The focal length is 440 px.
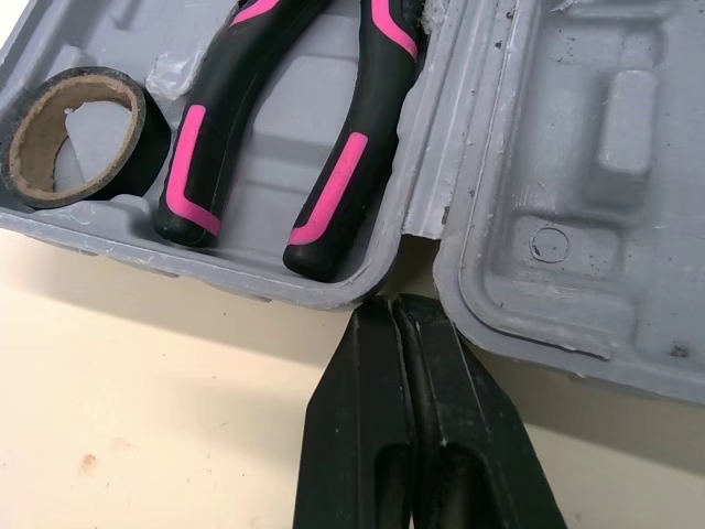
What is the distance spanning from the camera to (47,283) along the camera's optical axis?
123 millimetres

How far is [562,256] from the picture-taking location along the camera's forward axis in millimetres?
86

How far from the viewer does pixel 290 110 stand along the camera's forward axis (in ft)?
0.373

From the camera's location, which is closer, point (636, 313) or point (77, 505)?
point (636, 313)

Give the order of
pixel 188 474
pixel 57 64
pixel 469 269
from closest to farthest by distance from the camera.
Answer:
pixel 469 269
pixel 188 474
pixel 57 64

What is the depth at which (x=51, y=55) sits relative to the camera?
4.92 inches

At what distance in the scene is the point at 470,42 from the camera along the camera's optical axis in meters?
0.091

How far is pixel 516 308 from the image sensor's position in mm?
77

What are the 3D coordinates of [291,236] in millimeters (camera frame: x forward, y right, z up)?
(93, -14, 6)

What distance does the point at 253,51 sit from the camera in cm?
11.0

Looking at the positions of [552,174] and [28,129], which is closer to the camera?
[552,174]

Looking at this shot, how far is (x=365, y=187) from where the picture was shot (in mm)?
94

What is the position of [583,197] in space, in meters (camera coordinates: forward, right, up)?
(0.088, 0.046, 0.014)

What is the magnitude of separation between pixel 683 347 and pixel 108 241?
0.374 ft

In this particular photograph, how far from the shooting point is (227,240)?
0.109 metres

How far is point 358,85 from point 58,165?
0.089 m

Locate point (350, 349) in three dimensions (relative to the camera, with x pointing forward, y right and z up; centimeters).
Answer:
(7.1, -0.1, -1.4)

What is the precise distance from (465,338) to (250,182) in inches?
2.64

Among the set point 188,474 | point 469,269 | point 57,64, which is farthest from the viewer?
point 57,64

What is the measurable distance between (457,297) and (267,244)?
5.1cm

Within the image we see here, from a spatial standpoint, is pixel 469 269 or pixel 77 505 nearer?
pixel 469 269

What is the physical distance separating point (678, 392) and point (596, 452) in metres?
0.025

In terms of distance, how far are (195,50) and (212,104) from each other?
0.078ft
